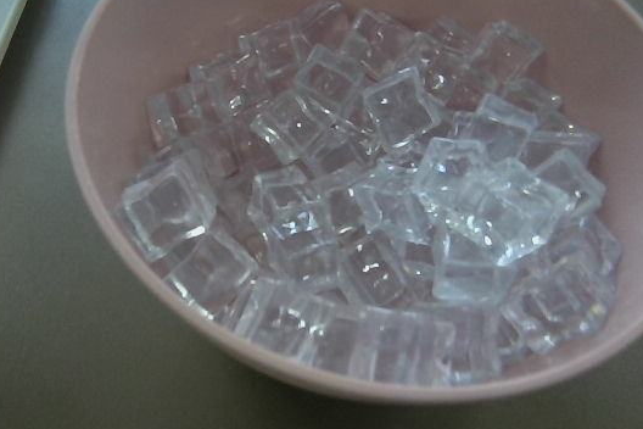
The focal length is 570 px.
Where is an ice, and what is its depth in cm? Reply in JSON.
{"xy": [503, 53], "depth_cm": 23.5}
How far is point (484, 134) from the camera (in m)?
0.224
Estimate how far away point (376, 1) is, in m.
0.248
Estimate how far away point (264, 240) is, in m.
0.199
